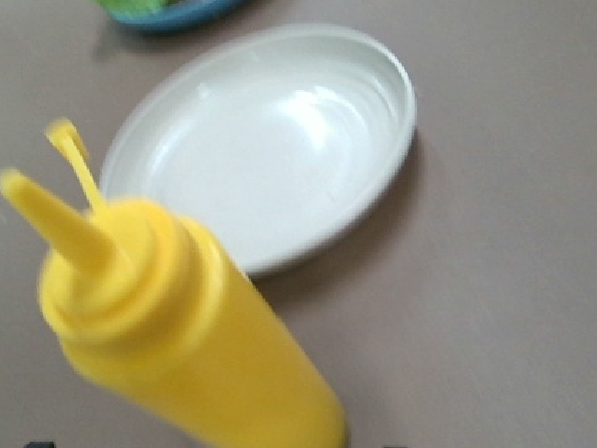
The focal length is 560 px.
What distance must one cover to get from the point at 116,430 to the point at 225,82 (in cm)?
24.3

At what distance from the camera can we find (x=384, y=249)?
0.934 feet

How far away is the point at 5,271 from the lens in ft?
1.214

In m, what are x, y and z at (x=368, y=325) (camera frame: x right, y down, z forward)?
(0.033, 0.048, 0.261)

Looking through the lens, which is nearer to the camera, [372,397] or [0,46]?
[372,397]

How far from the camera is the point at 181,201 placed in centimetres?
34.5

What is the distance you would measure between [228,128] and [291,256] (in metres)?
0.139

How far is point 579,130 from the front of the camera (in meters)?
0.293

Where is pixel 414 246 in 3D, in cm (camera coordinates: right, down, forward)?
(5.7, 1.2, 28.0)

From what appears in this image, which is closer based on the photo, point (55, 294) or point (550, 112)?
point (55, 294)

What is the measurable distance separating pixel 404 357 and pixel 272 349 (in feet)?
0.358

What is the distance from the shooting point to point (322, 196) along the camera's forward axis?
31.2cm

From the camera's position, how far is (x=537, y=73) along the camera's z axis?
32.6 centimetres

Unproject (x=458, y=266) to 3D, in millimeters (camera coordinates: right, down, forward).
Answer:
(75, 21, 266)

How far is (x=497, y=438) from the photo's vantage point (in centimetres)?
21.5

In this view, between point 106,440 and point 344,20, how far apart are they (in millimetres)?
326

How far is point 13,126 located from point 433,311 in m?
0.413

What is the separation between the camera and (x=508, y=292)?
9.86 inches

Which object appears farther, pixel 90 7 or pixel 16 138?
pixel 90 7

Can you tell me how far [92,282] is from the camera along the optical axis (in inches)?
4.61

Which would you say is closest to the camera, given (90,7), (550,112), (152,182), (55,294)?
(55,294)

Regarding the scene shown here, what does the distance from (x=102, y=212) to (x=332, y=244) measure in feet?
0.576

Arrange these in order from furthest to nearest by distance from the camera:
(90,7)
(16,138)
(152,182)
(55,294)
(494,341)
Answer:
(90,7) > (16,138) > (152,182) > (494,341) > (55,294)
